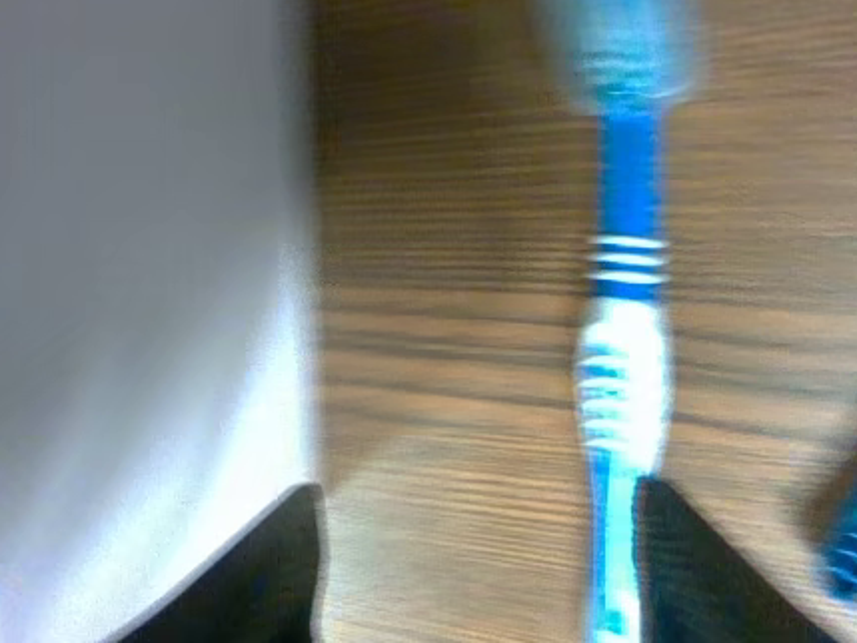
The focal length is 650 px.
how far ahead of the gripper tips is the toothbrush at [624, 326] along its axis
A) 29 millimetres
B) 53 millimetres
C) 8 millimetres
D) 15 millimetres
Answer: B
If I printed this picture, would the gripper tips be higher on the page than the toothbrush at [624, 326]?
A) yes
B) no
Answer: B
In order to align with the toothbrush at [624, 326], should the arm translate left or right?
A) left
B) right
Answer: B
